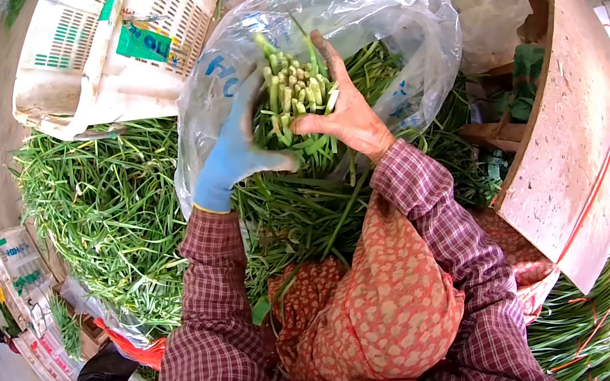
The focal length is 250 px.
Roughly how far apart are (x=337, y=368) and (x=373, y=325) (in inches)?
4.04

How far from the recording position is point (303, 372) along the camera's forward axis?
0.964 ft

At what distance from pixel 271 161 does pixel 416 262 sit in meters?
0.177

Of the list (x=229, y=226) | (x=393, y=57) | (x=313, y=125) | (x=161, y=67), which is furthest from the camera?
(x=393, y=57)

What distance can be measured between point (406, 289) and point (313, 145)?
180 millimetres

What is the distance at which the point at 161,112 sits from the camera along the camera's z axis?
18.27 inches

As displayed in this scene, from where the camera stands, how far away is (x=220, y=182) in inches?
11.60

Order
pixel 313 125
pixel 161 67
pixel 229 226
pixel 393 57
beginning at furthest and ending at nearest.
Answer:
pixel 393 57, pixel 161 67, pixel 229 226, pixel 313 125

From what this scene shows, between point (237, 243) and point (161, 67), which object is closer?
point (237, 243)

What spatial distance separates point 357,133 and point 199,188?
20.2cm

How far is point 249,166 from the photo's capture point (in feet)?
0.898

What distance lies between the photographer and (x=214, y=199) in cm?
30.1

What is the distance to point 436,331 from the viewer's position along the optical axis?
0.154 m

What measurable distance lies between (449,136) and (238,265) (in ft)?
1.644

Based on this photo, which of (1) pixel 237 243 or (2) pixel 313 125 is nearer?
(2) pixel 313 125

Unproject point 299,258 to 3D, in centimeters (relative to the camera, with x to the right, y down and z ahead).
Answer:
(-1.0, 13.5, 48.4)

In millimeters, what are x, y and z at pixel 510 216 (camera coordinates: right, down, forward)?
(203, 30, 185)

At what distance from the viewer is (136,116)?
0.396 metres

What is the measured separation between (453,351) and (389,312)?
5.95 inches

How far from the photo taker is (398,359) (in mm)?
157

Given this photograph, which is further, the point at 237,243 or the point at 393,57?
the point at 393,57

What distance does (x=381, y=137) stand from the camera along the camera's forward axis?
27.1 cm

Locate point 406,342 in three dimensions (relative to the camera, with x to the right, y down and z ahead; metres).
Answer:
(0.078, 0.120, 0.156)
